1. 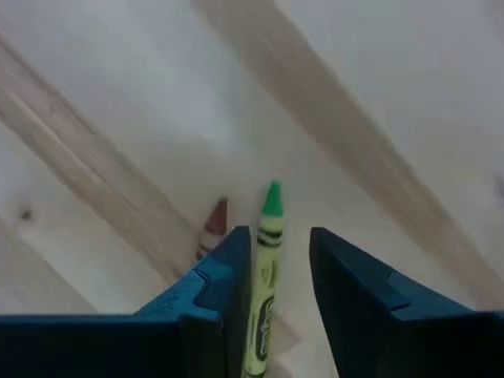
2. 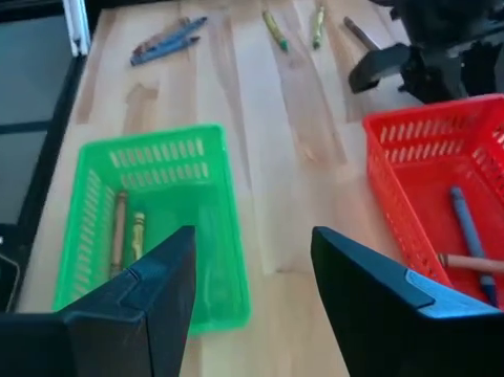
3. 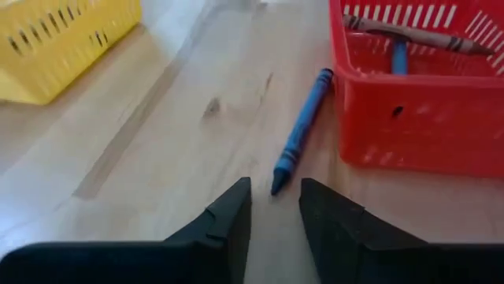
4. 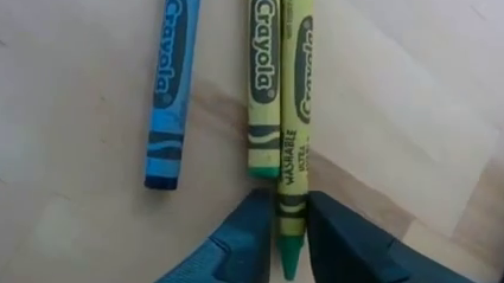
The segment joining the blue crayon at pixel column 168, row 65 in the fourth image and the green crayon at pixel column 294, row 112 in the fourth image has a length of 1.4 inches.
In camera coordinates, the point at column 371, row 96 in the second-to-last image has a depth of 2.9 inches.
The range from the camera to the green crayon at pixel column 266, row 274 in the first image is 5.2 inches.
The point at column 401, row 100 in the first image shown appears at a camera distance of 4.5 inches.
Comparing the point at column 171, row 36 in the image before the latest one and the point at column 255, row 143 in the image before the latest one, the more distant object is the point at column 171, row 36 in the image before the latest one.
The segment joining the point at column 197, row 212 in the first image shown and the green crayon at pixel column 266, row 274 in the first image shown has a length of 1.4 inches.
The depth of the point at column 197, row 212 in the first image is 5.3 inches.
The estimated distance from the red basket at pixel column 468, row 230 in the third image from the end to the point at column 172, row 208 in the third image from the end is 8.9 inches.
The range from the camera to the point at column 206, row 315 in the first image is 2.2 inches.
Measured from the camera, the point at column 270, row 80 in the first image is 4.6 inches away.
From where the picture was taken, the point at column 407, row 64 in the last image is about 5.0 inches away.
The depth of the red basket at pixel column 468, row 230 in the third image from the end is 10.1 inches.
